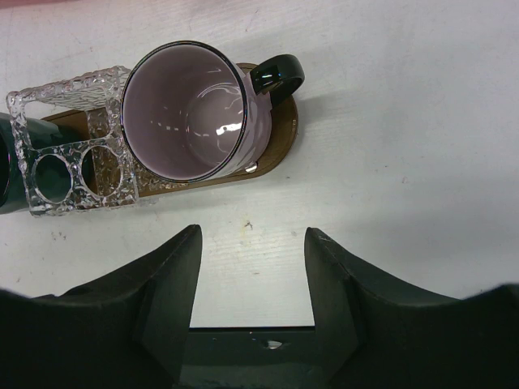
[INFO] range to the pink mug from gripper tips: 6.2 inches.
